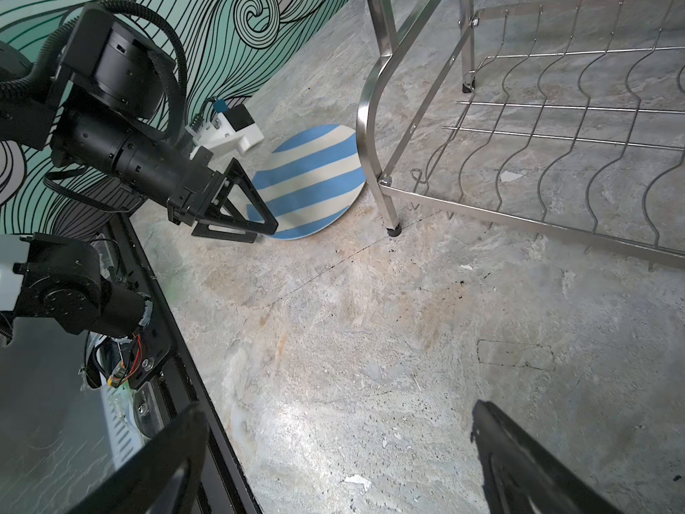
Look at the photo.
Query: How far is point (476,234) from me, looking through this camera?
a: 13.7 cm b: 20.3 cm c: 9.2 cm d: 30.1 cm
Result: d
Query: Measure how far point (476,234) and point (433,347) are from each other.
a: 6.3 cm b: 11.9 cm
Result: b
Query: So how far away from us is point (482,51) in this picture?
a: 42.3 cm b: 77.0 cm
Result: a
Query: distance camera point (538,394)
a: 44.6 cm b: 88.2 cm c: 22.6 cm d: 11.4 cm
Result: c
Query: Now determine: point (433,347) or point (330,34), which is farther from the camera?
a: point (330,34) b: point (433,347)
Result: a
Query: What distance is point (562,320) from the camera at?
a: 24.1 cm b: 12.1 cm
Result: a
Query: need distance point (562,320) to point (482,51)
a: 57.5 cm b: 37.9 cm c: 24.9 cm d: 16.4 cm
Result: b
